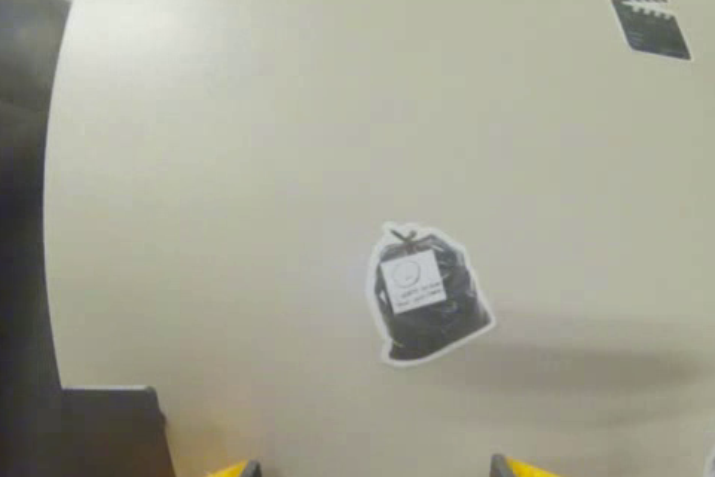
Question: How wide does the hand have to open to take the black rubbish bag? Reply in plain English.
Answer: roughly 3.3 cm

